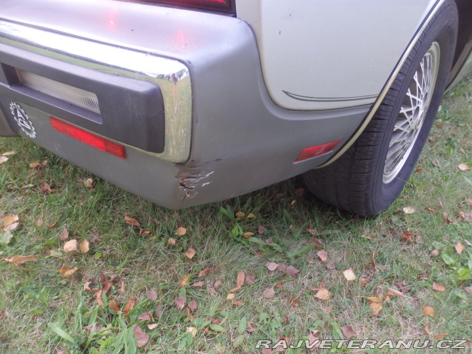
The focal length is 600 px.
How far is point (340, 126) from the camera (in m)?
1.189
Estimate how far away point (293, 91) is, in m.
1.047
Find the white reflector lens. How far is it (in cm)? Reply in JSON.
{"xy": [59, 90], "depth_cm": 105.2}
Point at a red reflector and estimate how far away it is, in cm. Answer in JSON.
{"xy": [88, 138], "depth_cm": 109.8}
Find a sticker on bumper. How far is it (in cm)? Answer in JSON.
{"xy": [22, 120], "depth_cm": 123.0}
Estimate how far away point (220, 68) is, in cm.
94.8
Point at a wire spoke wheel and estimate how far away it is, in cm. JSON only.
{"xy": [412, 113], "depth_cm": 146.8}
